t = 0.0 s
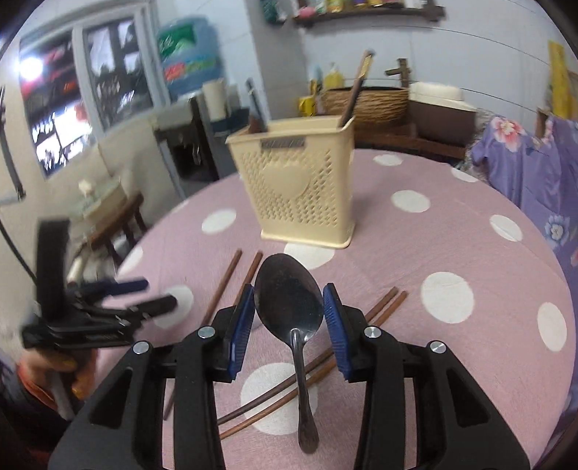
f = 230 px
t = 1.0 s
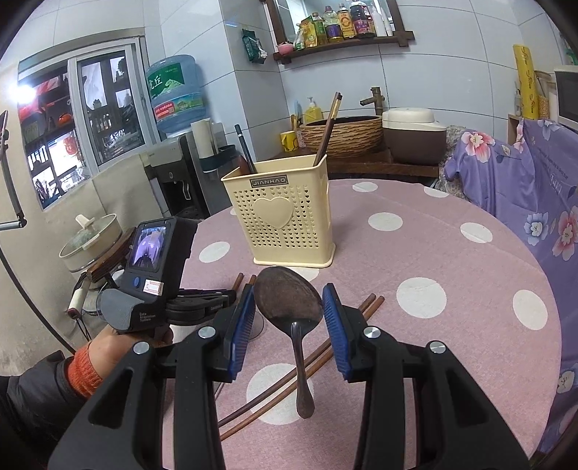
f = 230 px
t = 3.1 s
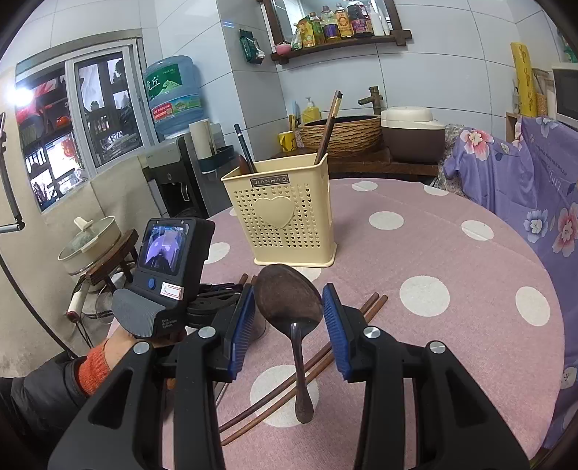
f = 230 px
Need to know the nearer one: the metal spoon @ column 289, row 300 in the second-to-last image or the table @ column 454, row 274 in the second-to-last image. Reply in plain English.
Closer: the metal spoon
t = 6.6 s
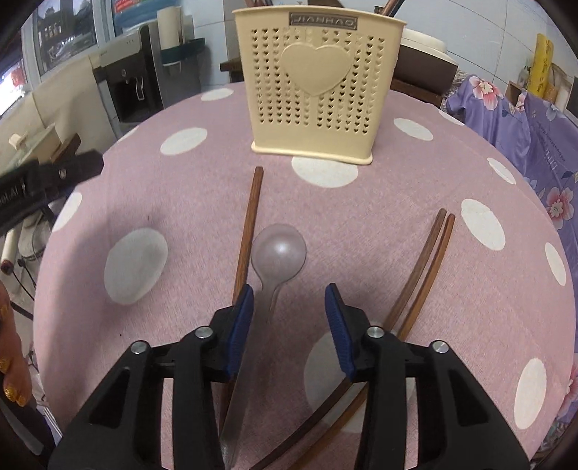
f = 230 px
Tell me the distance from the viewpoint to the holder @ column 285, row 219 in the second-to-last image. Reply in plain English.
About 303 mm from the camera.
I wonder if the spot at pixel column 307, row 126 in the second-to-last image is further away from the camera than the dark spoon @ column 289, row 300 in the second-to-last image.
yes
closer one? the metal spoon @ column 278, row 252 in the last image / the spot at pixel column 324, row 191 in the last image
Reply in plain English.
That would be the metal spoon @ column 278, row 252 in the last image.
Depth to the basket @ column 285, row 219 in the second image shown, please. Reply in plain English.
305 mm.
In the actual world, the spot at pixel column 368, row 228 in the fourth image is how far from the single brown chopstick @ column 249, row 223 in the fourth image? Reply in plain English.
About 92 mm.
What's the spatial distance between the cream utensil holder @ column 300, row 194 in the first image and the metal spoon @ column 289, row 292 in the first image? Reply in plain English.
Just about 157 mm.
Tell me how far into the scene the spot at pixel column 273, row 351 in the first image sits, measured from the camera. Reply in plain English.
Close to 195 mm.
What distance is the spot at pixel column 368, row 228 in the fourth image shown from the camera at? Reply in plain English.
168 mm or so.
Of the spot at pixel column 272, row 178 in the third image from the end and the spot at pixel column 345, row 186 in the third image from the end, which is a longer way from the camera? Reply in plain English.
Farther: the spot at pixel column 345, row 186 in the third image from the end
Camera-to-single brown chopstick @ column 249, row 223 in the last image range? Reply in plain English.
It's 166 mm away.
